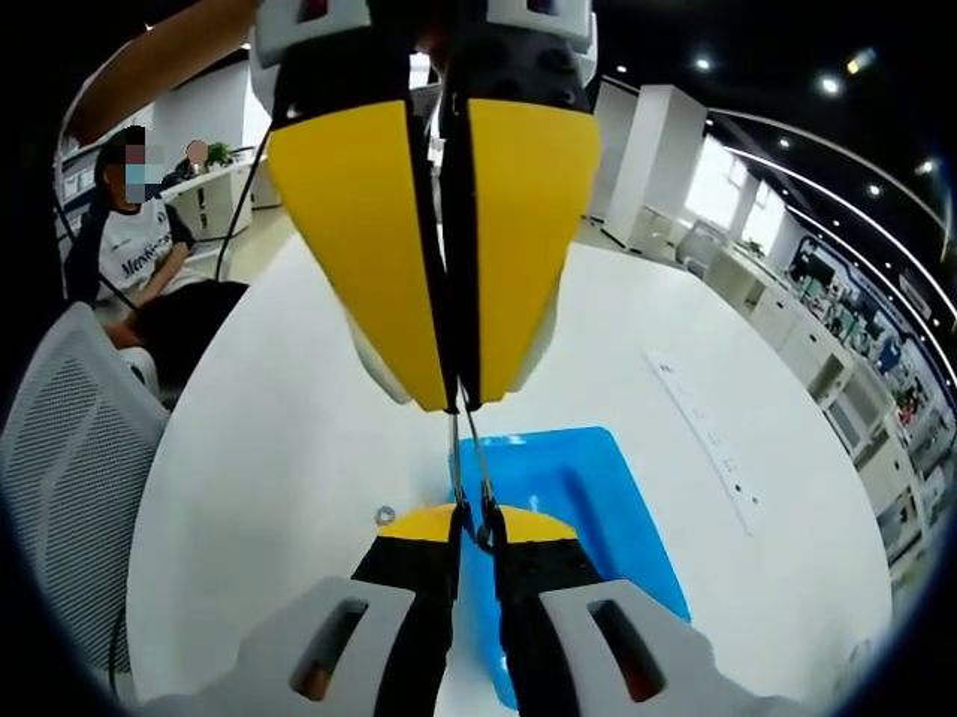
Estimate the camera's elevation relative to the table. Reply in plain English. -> It's 217 millimeters up.
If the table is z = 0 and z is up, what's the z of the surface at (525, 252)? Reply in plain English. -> Its height is 202 millimeters.
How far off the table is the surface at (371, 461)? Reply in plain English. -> It's 0 millimeters up.
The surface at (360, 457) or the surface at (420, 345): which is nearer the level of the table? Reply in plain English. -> It's the surface at (360, 457).
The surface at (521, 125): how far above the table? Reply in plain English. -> It's 220 millimeters up.
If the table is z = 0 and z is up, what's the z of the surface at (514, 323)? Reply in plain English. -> It's 192 millimeters up.
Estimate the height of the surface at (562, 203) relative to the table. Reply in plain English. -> Its height is 210 millimeters.
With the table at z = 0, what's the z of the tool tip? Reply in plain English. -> I'd estimate 90 millimeters.
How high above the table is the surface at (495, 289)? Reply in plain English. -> Its height is 197 millimeters.
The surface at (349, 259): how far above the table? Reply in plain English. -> Its height is 200 millimeters.
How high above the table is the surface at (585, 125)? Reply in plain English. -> It's 223 millimeters up.
